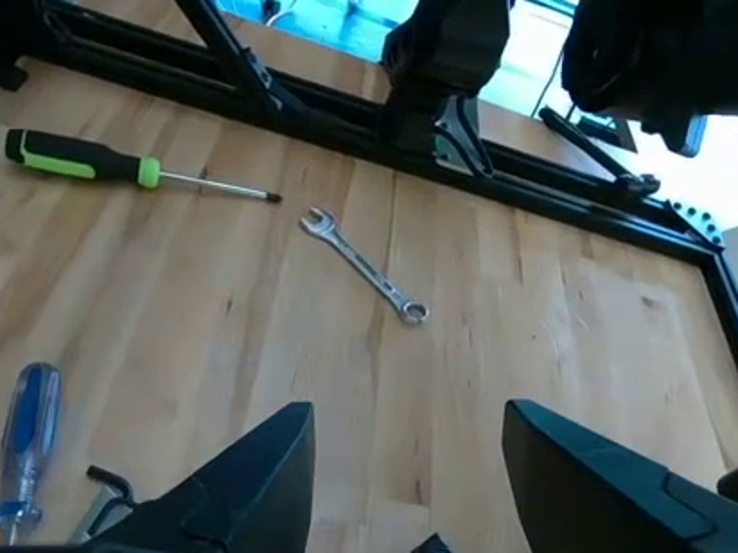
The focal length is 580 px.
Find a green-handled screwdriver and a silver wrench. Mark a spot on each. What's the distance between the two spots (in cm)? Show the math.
Green-handled screwdriver: pixel (54, 153), depth ≈ 43.4 cm
Silver wrench: pixel (318, 223), depth ≈ 50.3 cm
Difference in the image plane ≈ 19.8 cm
Depth difference = 50.3 - 43.4 = 6.9 cm
Total distance = √(difference in the image plane² + depth difference²) = √(19.8² + 6.9²) = 21.0 cm
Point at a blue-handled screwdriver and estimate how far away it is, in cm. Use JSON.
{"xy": [35, 406], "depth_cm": 32.6}
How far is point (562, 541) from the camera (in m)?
0.083
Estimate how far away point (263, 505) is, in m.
0.070
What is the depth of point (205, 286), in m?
0.432
